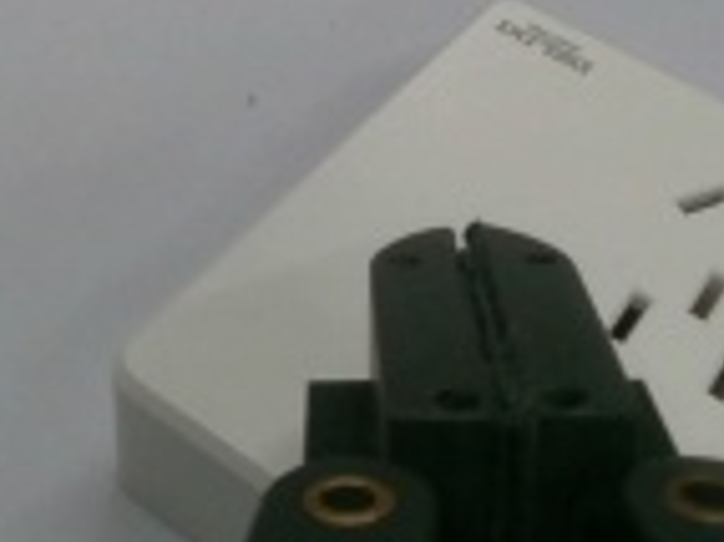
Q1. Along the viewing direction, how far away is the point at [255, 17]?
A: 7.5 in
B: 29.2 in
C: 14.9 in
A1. A

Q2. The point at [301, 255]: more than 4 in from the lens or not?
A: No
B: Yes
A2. B

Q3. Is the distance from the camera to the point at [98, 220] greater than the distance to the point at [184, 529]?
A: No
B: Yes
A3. B

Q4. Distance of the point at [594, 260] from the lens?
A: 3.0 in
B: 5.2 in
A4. B

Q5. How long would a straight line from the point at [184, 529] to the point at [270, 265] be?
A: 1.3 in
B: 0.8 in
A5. A

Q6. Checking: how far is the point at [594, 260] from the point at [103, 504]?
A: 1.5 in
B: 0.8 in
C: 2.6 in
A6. C

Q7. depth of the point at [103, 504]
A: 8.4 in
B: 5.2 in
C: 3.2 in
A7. B

